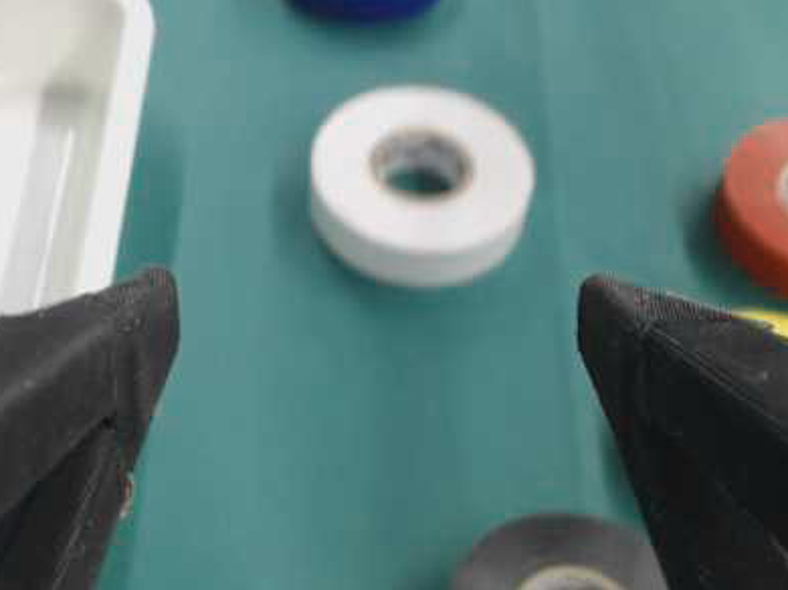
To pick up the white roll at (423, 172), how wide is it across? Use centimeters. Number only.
7.4
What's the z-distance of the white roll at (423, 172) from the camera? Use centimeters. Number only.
45.6
